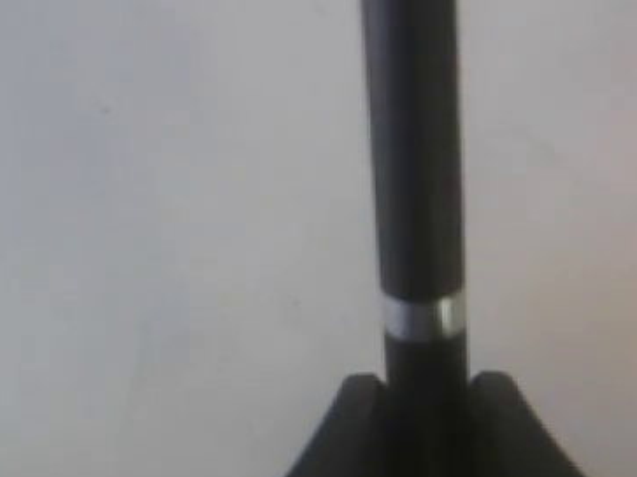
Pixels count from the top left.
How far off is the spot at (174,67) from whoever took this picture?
Around 12 centimeters.
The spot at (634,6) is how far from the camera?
Around 11 centimeters.
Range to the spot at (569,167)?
Around 13 centimeters.
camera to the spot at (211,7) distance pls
Around 12 centimeters.
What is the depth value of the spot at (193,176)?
Around 13 centimeters.
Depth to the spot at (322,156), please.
Around 13 centimeters.
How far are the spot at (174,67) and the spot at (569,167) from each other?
Around 6 centimeters.
